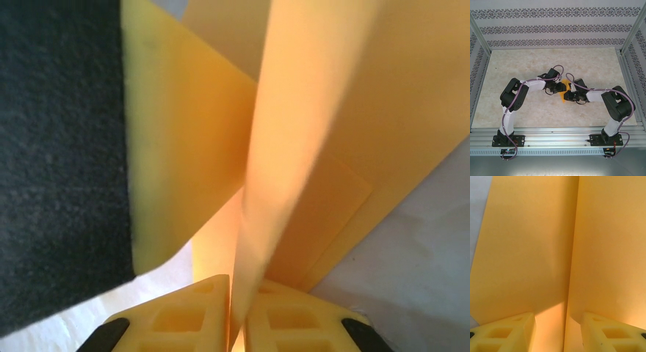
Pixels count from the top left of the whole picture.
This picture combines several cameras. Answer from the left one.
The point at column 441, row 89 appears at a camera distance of 6.0 centimetres.
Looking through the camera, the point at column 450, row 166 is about 6.1 centimetres away.
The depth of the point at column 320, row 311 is 6.6 centimetres.
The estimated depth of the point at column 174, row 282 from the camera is 11.7 centimetres.
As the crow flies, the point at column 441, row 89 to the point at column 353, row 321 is 5.3 centimetres.
